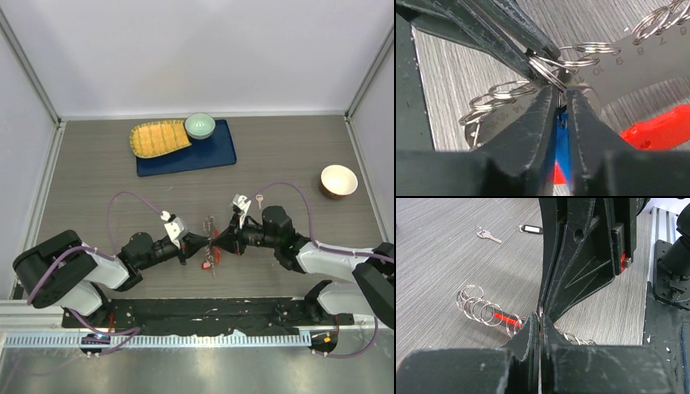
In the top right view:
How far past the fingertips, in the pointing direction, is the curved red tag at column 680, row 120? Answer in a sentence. Projected onto the approach axis, the distance from the fingertips to the curved red tag at column 680, row 120 comes to 0.8 cm.
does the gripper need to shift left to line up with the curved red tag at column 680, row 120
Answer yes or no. No
